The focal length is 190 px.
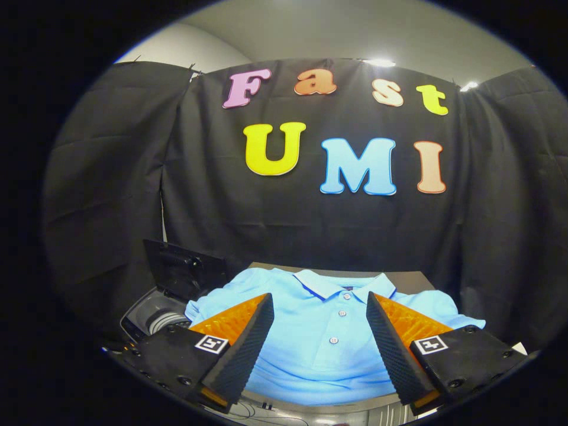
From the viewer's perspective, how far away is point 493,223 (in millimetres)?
434

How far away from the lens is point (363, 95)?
0.756m

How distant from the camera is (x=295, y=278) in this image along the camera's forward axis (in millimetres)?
291

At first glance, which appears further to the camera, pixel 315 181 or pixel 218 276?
pixel 315 181

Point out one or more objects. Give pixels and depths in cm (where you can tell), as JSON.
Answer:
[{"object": "washing machine", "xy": [155, 316]}, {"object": "dark table", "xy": [409, 279], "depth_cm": 30.4}, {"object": "light blue polo shirt", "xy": [320, 332], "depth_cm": 18.1}]

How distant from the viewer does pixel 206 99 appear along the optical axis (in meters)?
0.922

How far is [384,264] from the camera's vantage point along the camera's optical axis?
2.724ft

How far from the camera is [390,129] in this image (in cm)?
74.6

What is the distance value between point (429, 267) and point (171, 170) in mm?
1520

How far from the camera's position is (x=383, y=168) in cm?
78.0

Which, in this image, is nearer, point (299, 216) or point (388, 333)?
point (388, 333)

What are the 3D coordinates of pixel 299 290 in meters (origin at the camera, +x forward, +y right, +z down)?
(0.266, 0.018, 0.130)

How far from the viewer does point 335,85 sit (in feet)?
2.616

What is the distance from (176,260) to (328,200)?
0.695m

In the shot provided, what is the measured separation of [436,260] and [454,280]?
7.23 inches

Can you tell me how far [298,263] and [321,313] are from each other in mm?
763

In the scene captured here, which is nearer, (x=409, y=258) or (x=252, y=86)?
(x=409, y=258)

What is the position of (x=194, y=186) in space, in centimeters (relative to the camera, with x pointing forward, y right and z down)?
(97.8, -49.5, -16.8)
